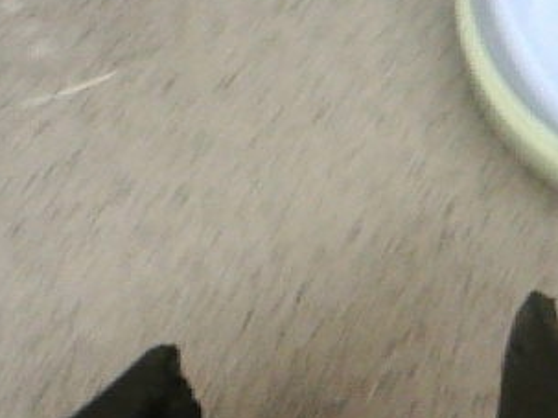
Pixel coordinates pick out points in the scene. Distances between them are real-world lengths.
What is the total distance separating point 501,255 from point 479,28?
78 mm

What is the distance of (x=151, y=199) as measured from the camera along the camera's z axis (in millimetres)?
309

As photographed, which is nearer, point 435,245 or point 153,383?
point 153,383

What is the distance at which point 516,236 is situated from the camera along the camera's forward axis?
0.973ft

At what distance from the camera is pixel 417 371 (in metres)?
0.28

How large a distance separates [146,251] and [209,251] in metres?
0.02

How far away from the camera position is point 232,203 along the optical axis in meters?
0.31

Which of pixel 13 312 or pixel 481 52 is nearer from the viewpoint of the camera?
pixel 481 52

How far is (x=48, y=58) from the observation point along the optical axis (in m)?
0.33

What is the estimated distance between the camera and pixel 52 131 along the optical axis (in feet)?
1.05

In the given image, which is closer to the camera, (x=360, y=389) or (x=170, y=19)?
(x=360, y=389)

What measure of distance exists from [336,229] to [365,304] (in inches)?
1.09

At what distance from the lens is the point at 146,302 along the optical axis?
0.974ft

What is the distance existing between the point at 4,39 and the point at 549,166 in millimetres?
196

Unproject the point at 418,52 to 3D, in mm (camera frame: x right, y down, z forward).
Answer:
(50, -57, 325)

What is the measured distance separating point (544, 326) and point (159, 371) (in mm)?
153

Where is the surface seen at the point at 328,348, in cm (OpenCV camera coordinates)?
(1.6, 4.5, 28.8)

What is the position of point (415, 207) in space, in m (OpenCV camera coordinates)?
(0.046, -0.001, 0.303)

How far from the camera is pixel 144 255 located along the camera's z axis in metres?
0.30

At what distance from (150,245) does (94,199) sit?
0.082 feet

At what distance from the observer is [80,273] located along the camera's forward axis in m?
0.30

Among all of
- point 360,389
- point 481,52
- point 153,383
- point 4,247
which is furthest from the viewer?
point 4,247

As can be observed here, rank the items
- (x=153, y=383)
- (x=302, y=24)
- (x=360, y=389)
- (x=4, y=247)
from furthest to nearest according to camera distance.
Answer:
(x=302, y=24)
(x=4, y=247)
(x=360, y=389)
(x=153, y=383)
